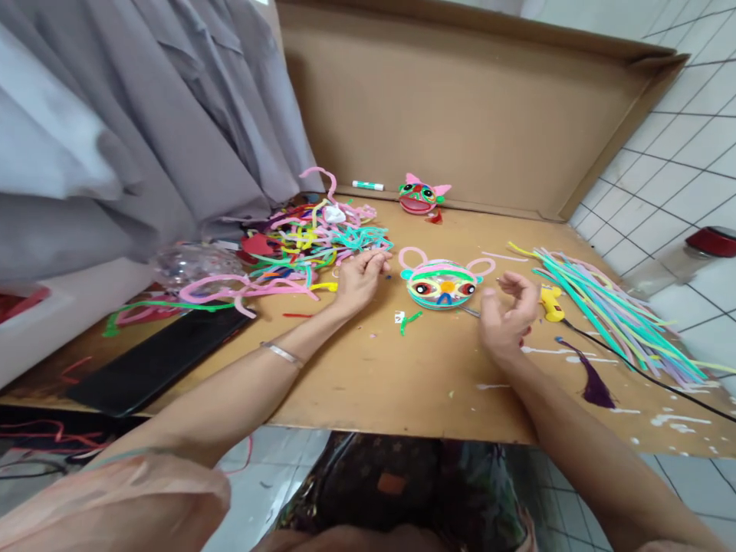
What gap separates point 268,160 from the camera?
48.5 cm

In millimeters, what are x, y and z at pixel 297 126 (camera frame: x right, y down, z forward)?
(-140, -414, 547)

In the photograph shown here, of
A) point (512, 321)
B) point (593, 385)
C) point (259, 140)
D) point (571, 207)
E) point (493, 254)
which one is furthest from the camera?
point (571, 207)

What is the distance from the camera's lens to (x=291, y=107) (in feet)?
1.72

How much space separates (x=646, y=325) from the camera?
31.0 cm

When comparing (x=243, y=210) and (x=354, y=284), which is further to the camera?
(x=243, y=210)

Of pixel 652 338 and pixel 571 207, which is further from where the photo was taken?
pixel 571 207

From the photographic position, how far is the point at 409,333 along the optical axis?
0.36 meters

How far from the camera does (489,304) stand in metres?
0.26

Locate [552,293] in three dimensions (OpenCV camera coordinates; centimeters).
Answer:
(34.4, 4.5, 38.7)

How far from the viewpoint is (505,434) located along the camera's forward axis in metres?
0.24

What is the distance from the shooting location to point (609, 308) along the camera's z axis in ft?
1.15

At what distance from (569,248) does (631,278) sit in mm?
172

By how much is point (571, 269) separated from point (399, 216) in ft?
1.52

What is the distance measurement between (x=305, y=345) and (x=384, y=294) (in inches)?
6.67

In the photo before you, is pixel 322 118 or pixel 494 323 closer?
pixel 494 323

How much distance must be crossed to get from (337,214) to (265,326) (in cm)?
28.3

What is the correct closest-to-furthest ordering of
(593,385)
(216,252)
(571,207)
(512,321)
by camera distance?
(512,321) → (593,385) → (216,252) → (571,207)

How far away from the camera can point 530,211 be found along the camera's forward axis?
2.317 ft

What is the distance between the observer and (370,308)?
1.312 feet

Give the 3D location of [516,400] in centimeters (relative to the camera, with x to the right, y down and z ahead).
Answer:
(18.2, 20.6, 26.4)

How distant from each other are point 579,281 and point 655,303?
15.3 centimetres

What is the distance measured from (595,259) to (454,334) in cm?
50.1
